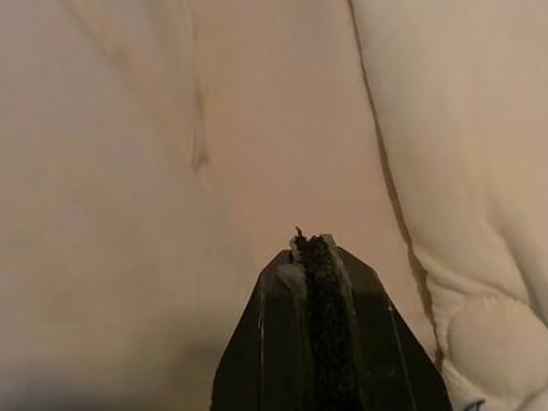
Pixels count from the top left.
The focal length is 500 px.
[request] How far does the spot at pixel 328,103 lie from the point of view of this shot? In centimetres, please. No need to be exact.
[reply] about 25 cm
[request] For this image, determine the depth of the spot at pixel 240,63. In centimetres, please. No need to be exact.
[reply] about 26 cm
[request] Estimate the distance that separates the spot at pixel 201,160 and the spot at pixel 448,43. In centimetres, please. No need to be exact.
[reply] about 13 cm
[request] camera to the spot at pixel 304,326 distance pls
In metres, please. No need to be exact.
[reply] about 0.08 m
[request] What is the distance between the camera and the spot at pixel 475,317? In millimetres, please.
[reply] about 192 mm
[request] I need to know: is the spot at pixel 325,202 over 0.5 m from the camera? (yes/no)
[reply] no
